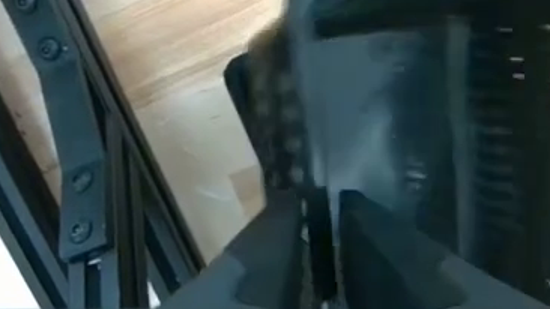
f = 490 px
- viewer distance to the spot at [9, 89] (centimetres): 22.6
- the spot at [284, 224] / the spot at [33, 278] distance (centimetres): 18.5
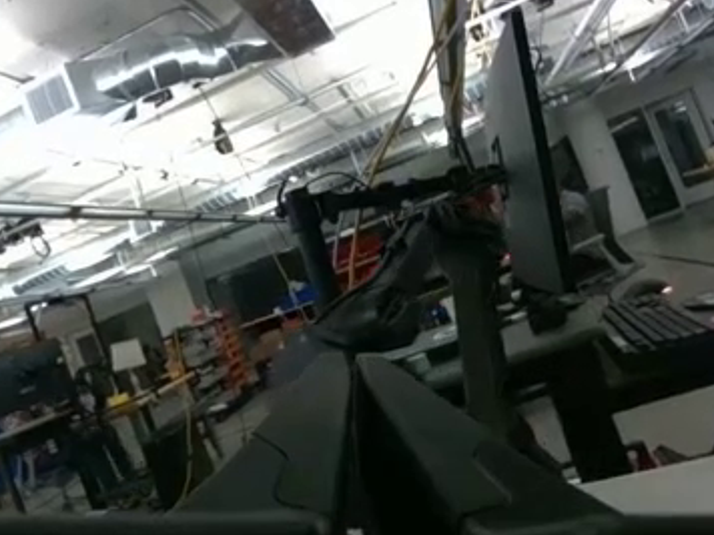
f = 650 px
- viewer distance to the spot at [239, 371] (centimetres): 515.1
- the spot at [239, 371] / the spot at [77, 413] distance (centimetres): 126.9
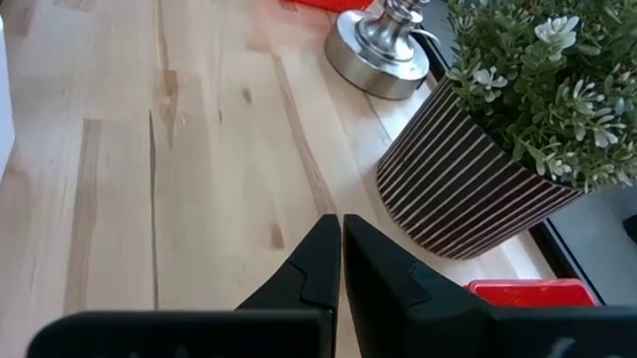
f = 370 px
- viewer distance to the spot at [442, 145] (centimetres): 26.7
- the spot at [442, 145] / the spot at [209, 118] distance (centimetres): 18.4
